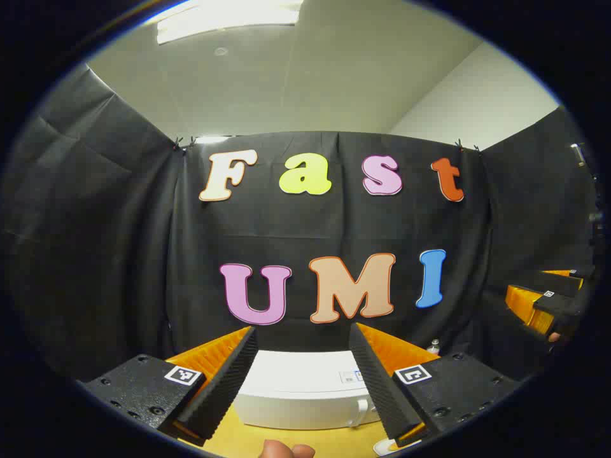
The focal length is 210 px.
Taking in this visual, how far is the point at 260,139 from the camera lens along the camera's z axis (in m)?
0.978

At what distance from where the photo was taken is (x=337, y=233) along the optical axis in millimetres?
798

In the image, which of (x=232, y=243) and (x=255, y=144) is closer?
(x=232, y=243)

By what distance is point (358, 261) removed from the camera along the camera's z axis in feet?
2.515

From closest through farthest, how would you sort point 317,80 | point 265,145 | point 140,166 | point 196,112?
point 140,166
point 265,145
point 317,80
point 196,112

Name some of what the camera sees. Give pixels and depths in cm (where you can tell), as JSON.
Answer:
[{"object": "white microwave oven", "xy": [300, 388]}, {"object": "small bottle", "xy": [433, 346], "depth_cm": 55.8}]

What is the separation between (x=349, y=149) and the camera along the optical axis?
91.6 cm

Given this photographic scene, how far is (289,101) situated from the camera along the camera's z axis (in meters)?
1.817

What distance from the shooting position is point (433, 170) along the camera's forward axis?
0.855 m

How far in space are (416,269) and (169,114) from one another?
9.439 ft

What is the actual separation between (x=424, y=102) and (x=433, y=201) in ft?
5.453

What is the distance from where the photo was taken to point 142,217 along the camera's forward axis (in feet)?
2.258

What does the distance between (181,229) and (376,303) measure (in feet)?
3.091

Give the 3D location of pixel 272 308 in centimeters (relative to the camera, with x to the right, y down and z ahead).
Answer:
(-13.0, 35.5, 74.0)

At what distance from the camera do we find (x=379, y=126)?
2.157 meters

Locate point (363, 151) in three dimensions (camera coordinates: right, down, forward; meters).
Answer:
(0.289, -0.436, 0.909)

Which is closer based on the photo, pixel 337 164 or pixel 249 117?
pixel 337 164

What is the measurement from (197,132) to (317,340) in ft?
9.369
